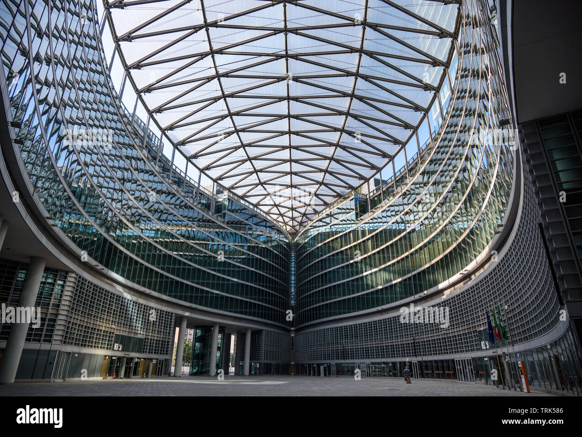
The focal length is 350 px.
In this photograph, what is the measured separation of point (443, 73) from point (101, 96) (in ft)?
95.4

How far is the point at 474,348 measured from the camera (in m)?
26.5

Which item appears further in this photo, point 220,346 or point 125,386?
point 220,346

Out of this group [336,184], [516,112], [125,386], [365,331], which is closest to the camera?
[516,112]

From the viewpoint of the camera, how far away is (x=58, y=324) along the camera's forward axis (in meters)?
22.0

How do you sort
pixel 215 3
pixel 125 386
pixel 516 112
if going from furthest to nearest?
pixel 215 3 > pixel 125 386 > pixel 516 112

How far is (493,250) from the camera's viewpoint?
22.5 m

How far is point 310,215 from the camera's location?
65950 mm

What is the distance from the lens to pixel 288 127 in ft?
144

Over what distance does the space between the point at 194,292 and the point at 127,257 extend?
42.2 ft

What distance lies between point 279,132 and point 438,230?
2268 centimetres

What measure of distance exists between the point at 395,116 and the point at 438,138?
693 centimetres

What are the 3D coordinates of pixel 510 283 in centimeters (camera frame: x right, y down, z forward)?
(1266, 377, 2020)

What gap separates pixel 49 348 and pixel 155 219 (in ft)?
54.2

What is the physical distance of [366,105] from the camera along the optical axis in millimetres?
37809

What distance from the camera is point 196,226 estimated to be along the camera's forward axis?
144 ft

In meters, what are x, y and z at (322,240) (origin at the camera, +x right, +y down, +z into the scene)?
(5.29, 3.60, 58.11)

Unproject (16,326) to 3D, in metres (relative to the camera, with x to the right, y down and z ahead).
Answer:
(-14.97, 5.89, 19.00)

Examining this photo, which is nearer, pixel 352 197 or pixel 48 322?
pixel 48 322

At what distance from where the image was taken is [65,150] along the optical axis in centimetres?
1993

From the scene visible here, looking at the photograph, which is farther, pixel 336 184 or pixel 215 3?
pixel 336 184

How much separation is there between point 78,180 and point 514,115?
77.0 ft

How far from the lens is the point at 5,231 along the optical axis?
15.7 metres
